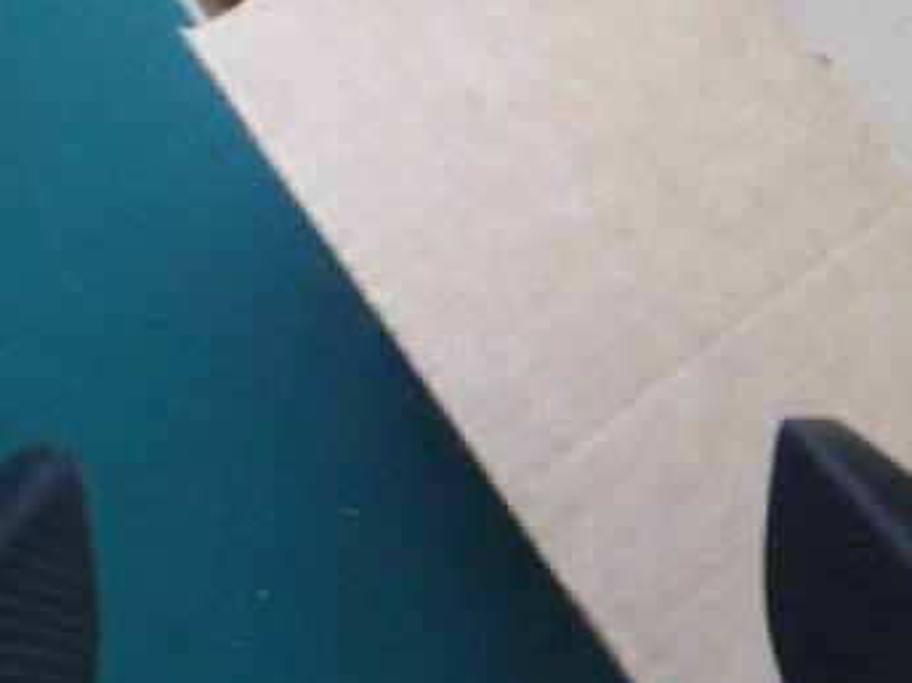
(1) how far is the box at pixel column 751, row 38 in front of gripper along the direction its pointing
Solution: 13.0 centimeters or so.
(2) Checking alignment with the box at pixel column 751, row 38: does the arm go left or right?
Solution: The box at pixel column 751, row 38? right.
